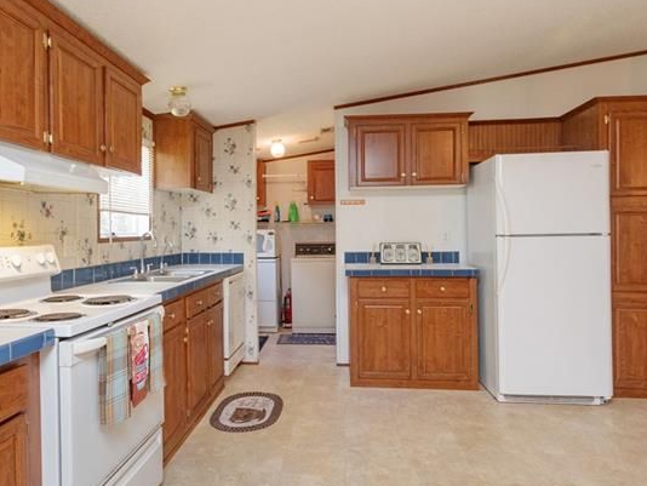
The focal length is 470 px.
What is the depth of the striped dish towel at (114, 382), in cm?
169.1
